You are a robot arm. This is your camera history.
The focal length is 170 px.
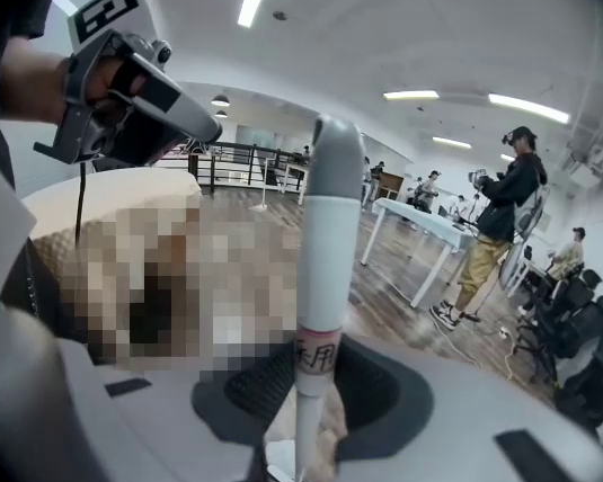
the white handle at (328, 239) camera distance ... 7 cm
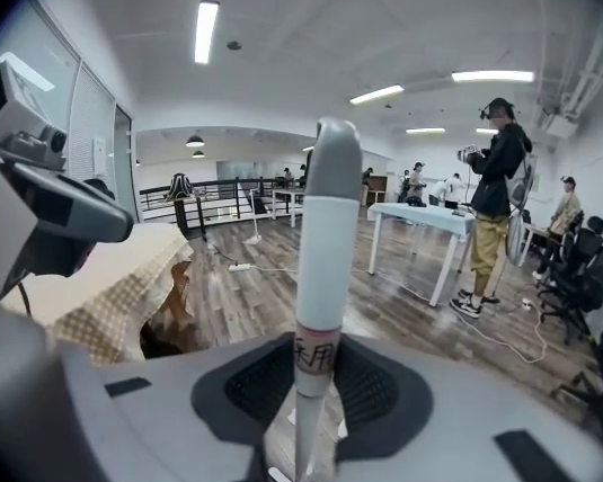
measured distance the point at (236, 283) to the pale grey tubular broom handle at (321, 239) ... 169 cm
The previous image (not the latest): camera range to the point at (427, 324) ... 108 cm
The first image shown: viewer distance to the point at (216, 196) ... 292 cm
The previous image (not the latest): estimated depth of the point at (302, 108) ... 347 cm
